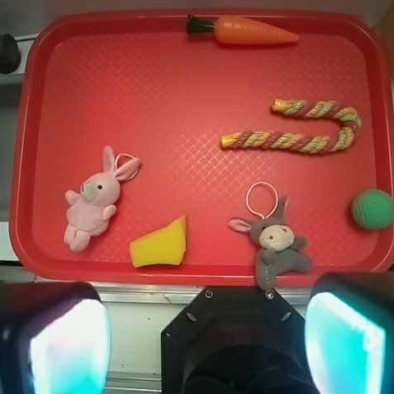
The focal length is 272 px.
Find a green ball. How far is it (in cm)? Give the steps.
Pixel: (373, 207)
Endpoints: (373, 189), (373, 230)
Size in pixels = 230 - 189 = 41 px
Actual size ~ 4.0 cm
Depth = focal length * actual size / size in pixels = 272 * 4.0 / 41 = 26.5 cm
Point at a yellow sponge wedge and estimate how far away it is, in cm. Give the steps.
Pixel: (161, 244)
Endpoints: (130, 244), (185, 239)
Size in pixels = sqrt((185 - 130)**2 + (244 - 239)**2) = 55 px
Actual size ~ 5.4 cm
Depth = focal length * actual size / size in pixels = 272 * 5.4 / 55 = 26.7 cm
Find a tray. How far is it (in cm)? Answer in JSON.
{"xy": [195, 91], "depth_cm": 29.4}
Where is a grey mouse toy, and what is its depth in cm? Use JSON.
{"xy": [277, 243], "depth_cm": 24.3}
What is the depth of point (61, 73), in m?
0.297
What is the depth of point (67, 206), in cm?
28.4
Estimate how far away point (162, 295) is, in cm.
27.7
